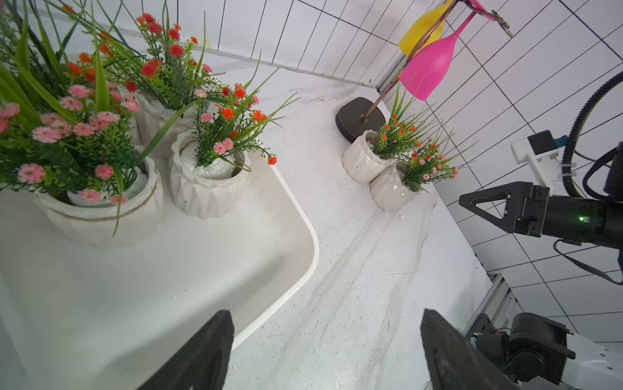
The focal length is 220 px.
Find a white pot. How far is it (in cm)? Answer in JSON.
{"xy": [364, 164], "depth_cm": 47.0}
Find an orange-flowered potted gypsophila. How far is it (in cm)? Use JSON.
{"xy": [165, 75], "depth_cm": 20.9}
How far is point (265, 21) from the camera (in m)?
0.486
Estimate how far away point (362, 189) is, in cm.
51.1
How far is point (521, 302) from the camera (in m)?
0.643
